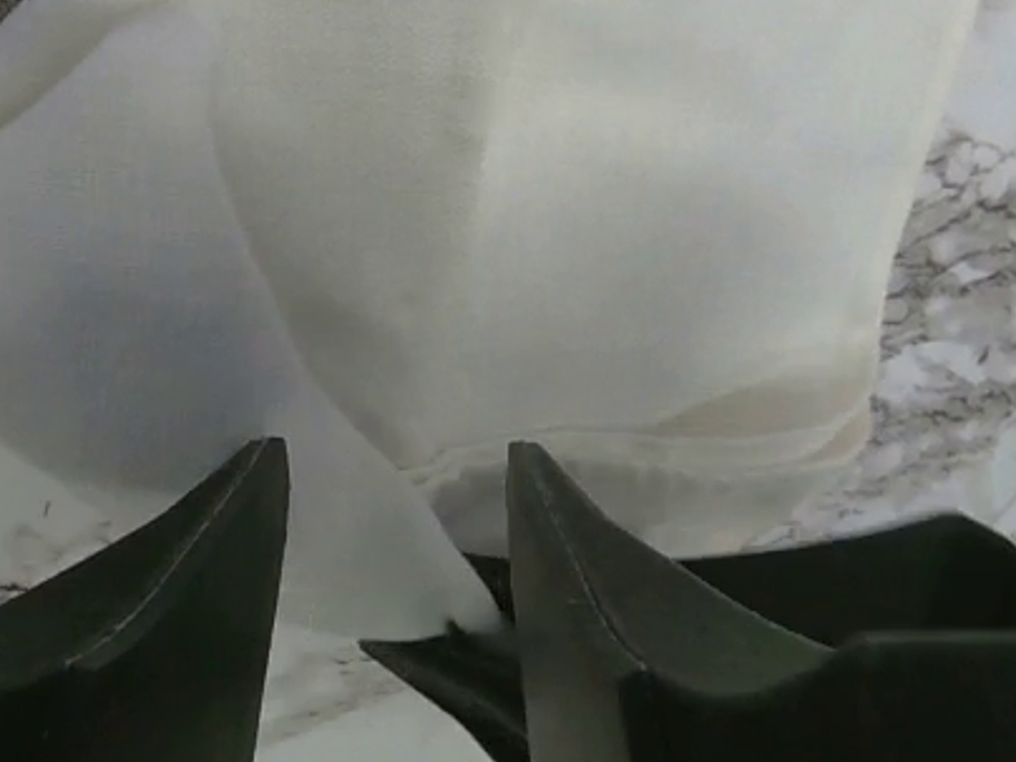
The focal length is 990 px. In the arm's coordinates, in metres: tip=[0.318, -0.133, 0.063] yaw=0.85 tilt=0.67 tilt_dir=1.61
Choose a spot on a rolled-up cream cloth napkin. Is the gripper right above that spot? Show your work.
Rolled-up cream cloth napkin: pixel (489, 104)
Spot straight below the gripper: (290, 363)
Gap right in the picture ≈ 0.042 m
Gap up in the picture ≈ 0.043 m
Picture right, in the arm's axes = (cos(yaw), sin(yaw)) = (cos(0.85), sin(0.85)) = (0.660, 0.751)
Picture up, in the arm's axes = (-sin(yaw), cos(yaw)) = (-0.751, 0.660)
Move = gap right × picture right + gap up × picture up = 0.042 × (0.660, 0.751) + 0.043 × (-0.751, 0.660) = (-0.005, 0.060) m
Target = tip + move = (0.318, -0.133) + (-0.005, 0.060) = (0.313, -0.073) m
Length of the move = √((-0.005)² + 0.060²) = 0.060 m
Lined up (within 0.02 m)? 0.060 ≥ 0.02, so no
